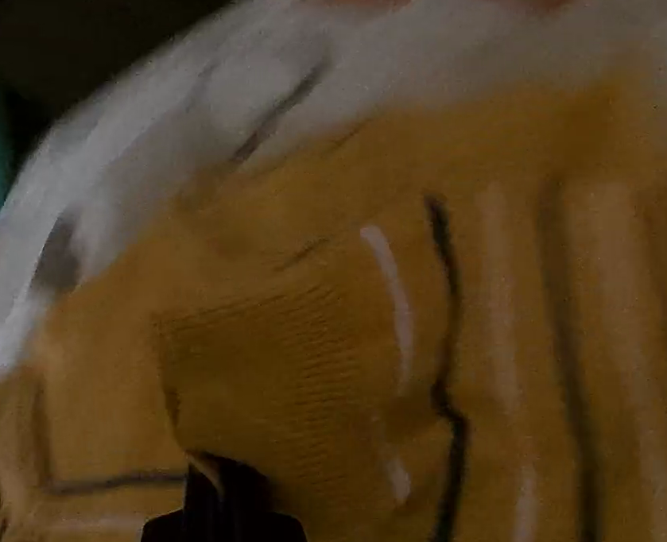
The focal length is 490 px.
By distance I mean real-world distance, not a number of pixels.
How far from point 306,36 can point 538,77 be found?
6.53 inches

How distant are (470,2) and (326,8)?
4.35 inches

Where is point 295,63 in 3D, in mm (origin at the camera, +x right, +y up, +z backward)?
(-19, 141, -311)

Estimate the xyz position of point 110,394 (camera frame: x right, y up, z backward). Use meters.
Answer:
(-0.118, -0.065, -0.233)

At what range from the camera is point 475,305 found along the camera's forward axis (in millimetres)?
172

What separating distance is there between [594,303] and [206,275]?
17.8 cm

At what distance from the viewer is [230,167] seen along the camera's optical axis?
11.48 inches

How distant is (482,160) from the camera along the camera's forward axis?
0.637 feet

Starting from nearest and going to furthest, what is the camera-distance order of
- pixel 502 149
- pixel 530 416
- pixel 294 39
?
pixel 530 416
pixel 502 149
pixel 294 39

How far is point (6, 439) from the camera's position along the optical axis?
0.826 feet

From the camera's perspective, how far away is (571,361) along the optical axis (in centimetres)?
15.2

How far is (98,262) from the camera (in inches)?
12.90

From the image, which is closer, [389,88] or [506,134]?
[506,134]

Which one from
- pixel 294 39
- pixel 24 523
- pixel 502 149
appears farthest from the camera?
pixel 294 39

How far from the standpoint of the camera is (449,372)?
6.49 inches

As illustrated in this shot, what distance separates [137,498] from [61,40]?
44.8 cm

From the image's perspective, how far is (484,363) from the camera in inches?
6.42

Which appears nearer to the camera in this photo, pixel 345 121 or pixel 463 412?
pixel 463 412

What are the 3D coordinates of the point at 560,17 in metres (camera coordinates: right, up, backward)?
(0.139, 0.147, -0.234)

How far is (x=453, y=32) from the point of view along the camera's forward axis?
0.262m

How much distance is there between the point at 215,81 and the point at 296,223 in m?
0.178

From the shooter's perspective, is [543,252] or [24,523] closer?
[543,252]

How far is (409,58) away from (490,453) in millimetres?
217
